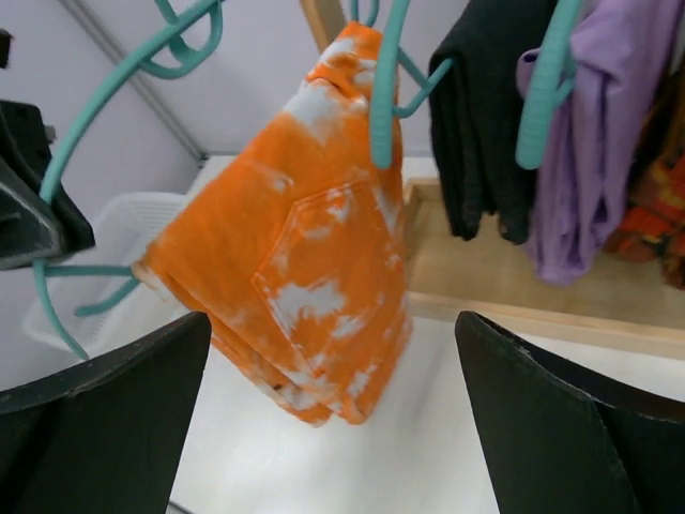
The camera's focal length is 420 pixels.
Can you tell me which is farther away, point (533, 33) or point (108, 164)?
[A] point (533, 33)
[B] point (108, 164)
[B] point (108, 164)
Where along the depth axis is point (214, 274), counting from the camera?
[A] 8.8 centimetres
[B] 15.7 centimetres
[C] 28.2 centimetres
[C] 28.2 centimetres
I want the one farther from the camera, point (118, 251) or point (322, 452).
[A] point (118, 251)
[B] point (322, 452)
[A] point (118, 251)
what is distance of point (594, 432) to the camera
[A] 15.8 centimetres
[B] 10.5 centimetres
[C] 4.7 centimetres
[D] 7.0 centimetres
[D] 7.0 centimetres
